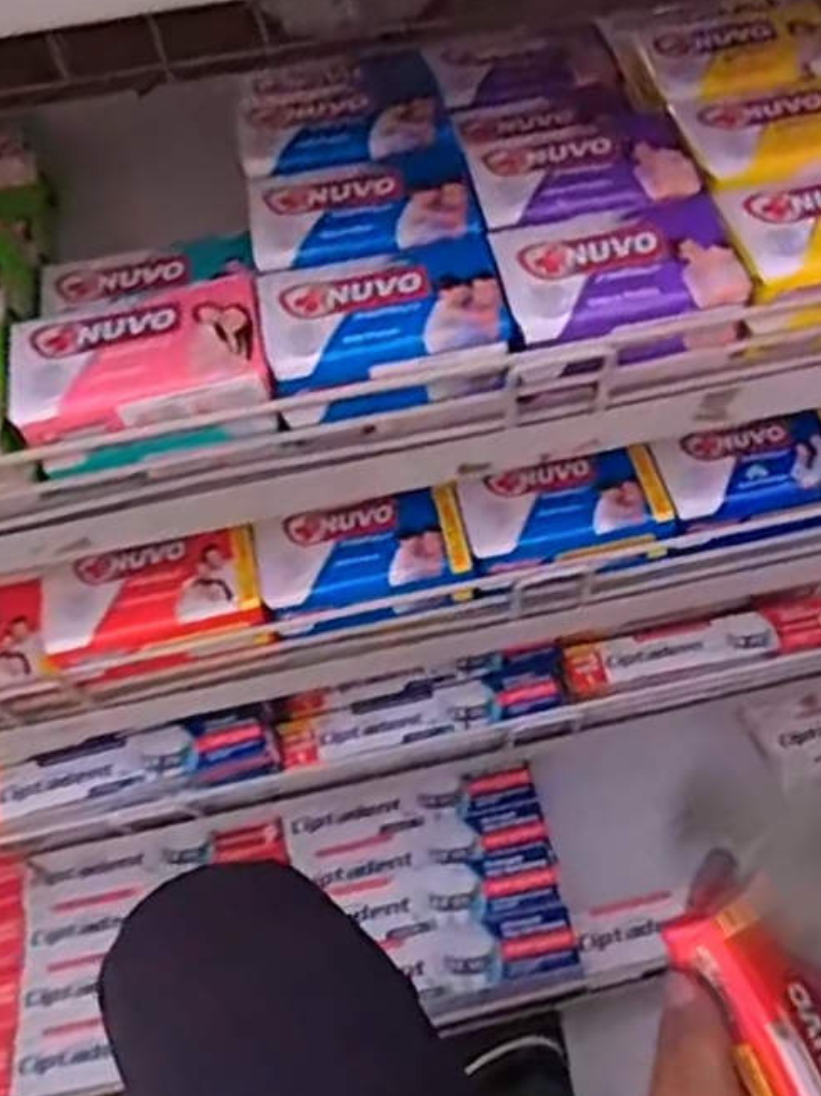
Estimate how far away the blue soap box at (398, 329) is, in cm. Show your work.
Opposite edges: (265, 357), (509, 311)
Real span ≈ 8.8 cm
Apparent span = √((509 - 265)² + (357 - 311)²) = 248 px
Focal length ≈ 1060 px
Distance = focal length × real span / apparent span = 1060 × 8.8 / 248 = 37.6 cm
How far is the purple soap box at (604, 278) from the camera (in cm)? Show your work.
Opposite edges: (508, 306), (742, 263)
Real span ≈ 8.6 cm
Apparent span = √((742 - 508)² + (306 - 263)²) = 238 px
Distance = focal length × real span / apparent span = 1060 × 8.6 / 238 = 38.3 cm
